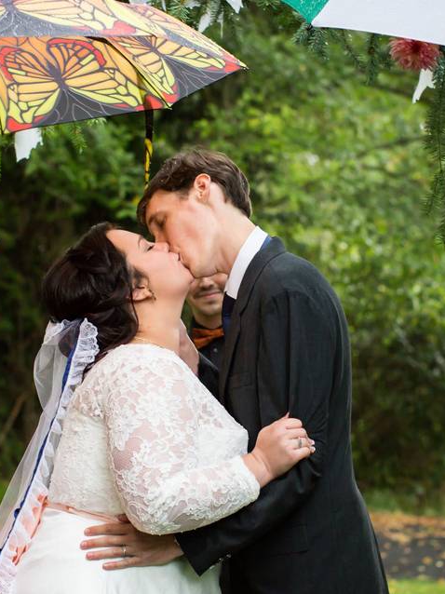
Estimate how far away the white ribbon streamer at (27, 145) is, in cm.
356.6
